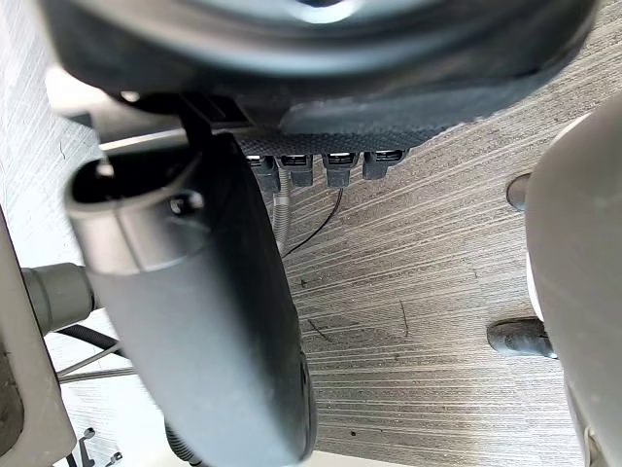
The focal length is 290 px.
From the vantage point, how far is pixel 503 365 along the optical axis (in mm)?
615

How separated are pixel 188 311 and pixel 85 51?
0.152 ft

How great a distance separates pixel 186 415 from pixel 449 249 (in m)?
0.637

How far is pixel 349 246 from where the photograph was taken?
74.8 centimetres

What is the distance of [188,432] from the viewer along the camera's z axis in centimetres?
7.2

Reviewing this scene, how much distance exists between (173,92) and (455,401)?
2.697ft

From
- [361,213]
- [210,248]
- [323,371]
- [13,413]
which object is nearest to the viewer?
[210,248]

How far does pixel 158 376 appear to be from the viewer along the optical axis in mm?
63

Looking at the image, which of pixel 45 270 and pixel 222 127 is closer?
pixel 222 127

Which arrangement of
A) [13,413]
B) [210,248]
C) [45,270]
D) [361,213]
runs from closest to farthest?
[210,248] → [13,413] → [45,270] → [361,213]

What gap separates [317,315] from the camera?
0.836 meters

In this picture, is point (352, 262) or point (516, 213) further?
point (352, 262)

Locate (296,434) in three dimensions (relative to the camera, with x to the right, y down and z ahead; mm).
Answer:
(-6, 57, 86)

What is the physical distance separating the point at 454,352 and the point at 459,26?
0.739 metres

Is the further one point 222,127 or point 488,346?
point 488,346

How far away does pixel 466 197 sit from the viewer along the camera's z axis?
1.936 feet

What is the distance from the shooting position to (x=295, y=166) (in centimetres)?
12.2

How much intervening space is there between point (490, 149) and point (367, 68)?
61.0 cm

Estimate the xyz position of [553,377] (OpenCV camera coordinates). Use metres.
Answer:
(0.458, 0.273, 0.572)

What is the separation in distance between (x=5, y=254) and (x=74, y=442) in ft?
0.502

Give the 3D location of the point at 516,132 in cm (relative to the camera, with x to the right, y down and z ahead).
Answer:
(35.5, -18.8, 52.9)

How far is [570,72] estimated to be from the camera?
1.572 feet

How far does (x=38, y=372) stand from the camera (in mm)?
215
